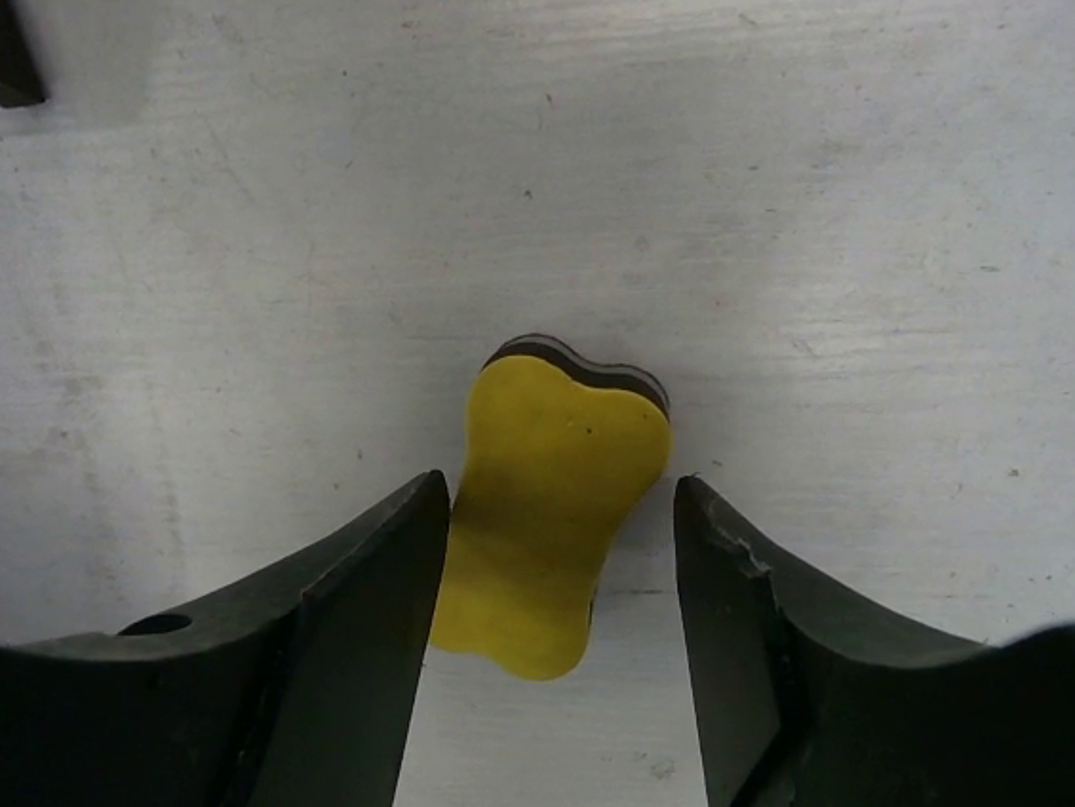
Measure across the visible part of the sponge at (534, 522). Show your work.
Real size ~ 6.5 cm
Opposite edges: (486, 657), (592, 362)
Apparent size = sqrt((592 - 486)**2 + (657 - 362)**2) = 313 px
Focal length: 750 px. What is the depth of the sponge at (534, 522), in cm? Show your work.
Depth = focal length * real size / apparent size = 750 * 6.5 / 313 = 15.6 cm
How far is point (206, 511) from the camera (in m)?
0.177
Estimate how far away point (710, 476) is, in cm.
16.3
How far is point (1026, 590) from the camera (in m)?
0.167
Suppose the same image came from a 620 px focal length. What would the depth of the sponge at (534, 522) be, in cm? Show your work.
Depth = focal length * real size / apparent size = 620 * 6.5 / 313 = 12.9 cm
